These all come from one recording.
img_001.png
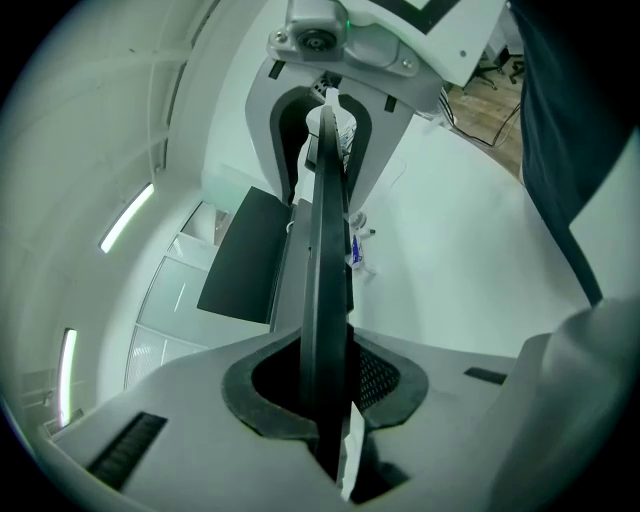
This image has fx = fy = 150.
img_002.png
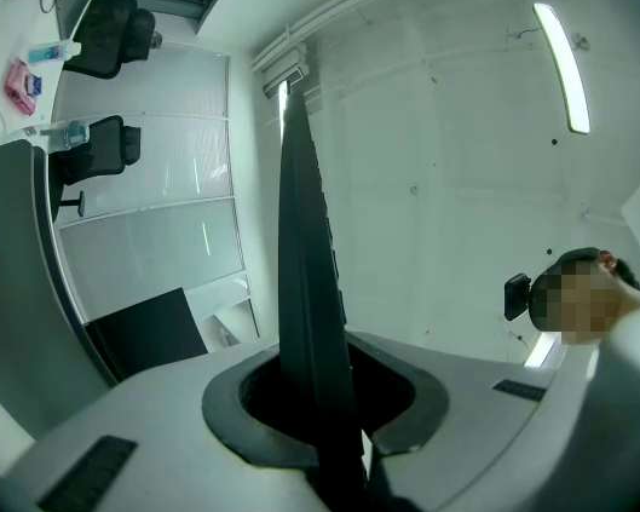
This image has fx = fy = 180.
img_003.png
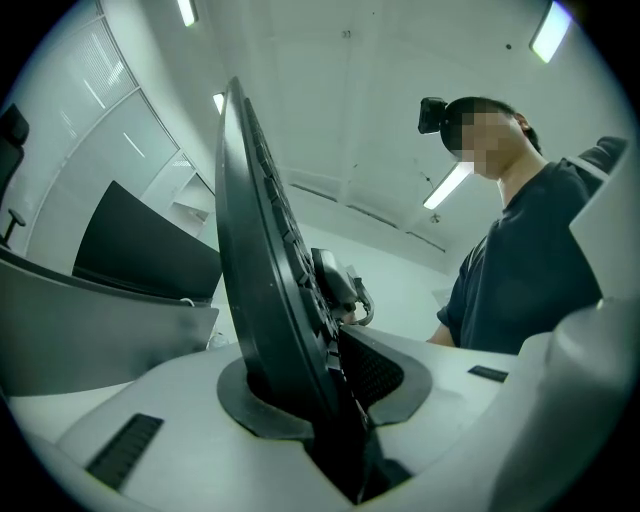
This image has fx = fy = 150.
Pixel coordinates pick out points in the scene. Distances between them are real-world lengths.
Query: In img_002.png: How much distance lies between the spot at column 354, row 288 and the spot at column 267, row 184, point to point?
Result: 94.3 inches.
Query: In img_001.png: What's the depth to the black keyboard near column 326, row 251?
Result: 3.3 inches.
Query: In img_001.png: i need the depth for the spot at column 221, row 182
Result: 102.1 inches.
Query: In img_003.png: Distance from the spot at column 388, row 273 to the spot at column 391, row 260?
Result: 11.9 inches.
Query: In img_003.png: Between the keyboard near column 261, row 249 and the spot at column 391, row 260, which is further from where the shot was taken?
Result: The spot at column 391, row 260.
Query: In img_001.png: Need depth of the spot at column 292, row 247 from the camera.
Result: 18.7 inches.
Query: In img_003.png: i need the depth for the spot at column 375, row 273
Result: 111.5 inches.
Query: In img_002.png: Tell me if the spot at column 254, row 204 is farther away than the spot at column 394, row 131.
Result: Yes.
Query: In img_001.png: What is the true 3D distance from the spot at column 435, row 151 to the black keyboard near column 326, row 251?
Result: 24.5 inches.
